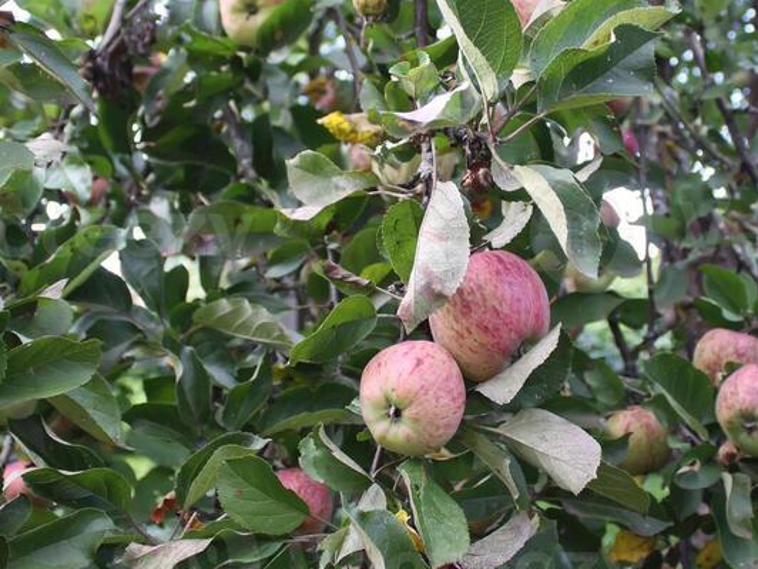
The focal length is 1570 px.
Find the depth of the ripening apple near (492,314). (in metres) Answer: 0.902 m.
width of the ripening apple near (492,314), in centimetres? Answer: 7.3 cm.
